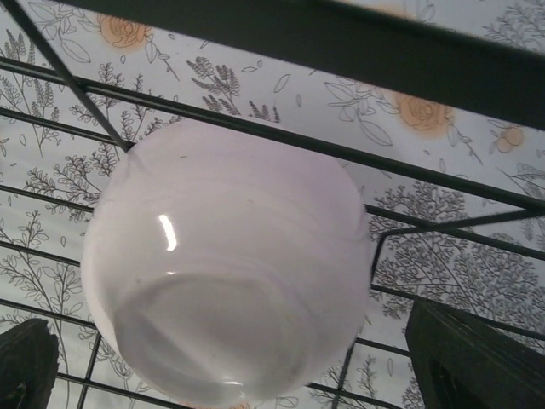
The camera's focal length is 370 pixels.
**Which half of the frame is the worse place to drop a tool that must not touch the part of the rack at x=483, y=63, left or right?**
right

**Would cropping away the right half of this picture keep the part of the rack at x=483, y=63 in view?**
no

